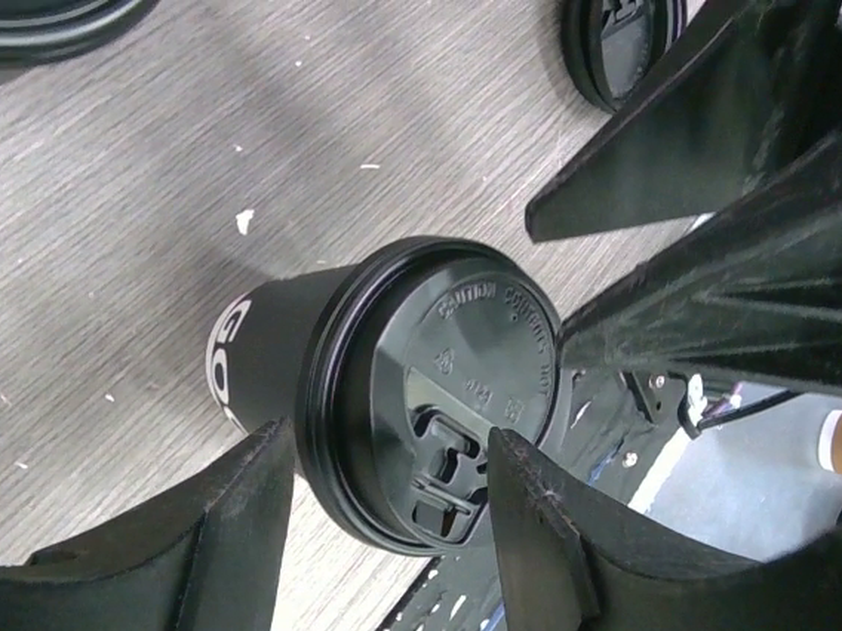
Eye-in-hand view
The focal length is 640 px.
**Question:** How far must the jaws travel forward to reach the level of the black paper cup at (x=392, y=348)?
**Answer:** 0.7in.

